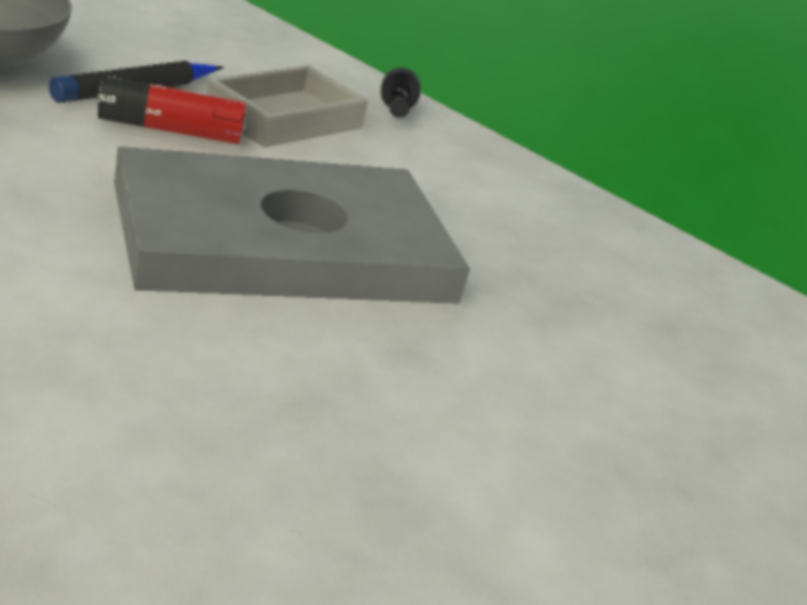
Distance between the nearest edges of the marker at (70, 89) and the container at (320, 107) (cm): 2.4 centimetres
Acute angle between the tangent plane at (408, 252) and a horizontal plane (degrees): 0 deg
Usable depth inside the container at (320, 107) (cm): 1.4 centimetres
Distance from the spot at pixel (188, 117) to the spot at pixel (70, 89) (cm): 6.2 centimetres
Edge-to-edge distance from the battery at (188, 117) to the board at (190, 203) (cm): 4.2 centimetres
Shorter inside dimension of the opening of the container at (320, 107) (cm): 4.2 centimetres
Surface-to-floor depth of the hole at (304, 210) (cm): 1.6 centimetres
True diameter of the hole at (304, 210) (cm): 3.8 centimetres
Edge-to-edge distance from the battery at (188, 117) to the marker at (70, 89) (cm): 0.8 centimetres
